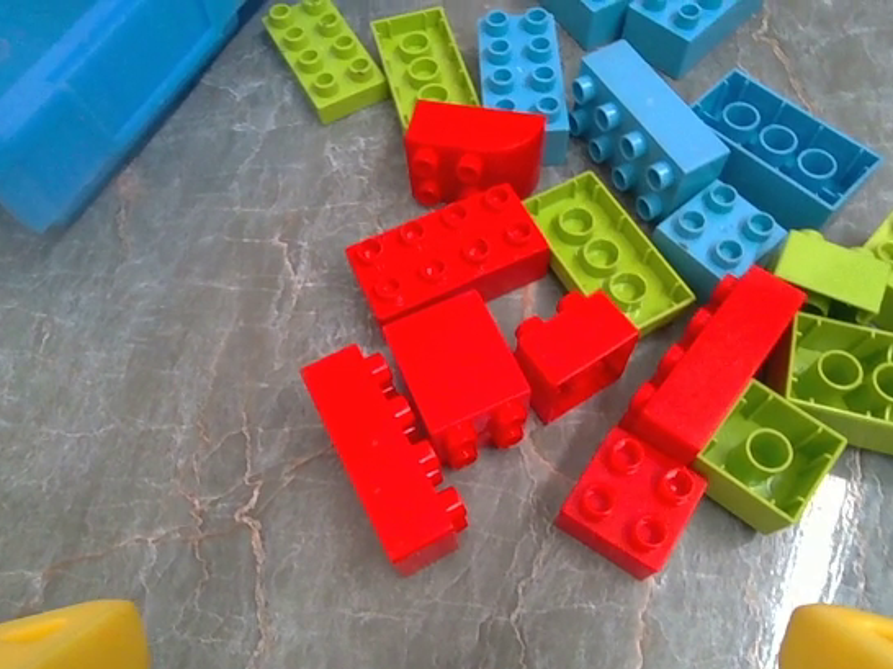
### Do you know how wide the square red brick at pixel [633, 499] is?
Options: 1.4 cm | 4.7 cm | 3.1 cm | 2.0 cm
3.1 cm

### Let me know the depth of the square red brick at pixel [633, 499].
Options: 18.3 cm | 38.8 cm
18.3 cm

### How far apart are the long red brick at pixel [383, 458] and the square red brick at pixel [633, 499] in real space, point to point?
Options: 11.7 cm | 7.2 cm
7.2 cm

